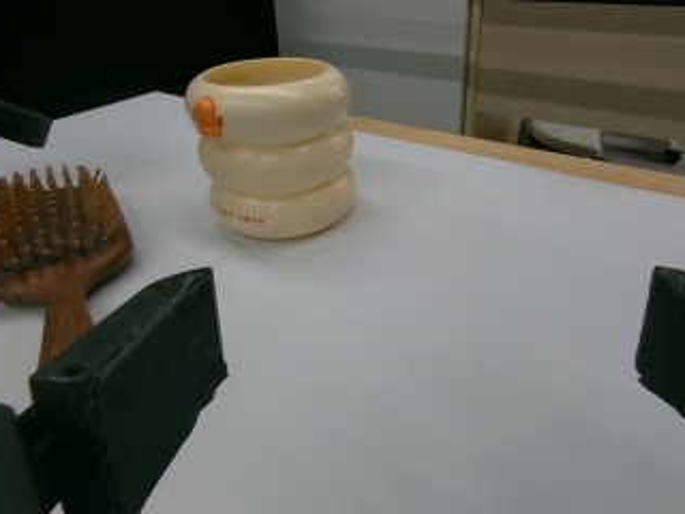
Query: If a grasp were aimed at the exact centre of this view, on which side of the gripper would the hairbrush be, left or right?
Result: left
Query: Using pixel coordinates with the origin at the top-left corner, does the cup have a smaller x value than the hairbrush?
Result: no
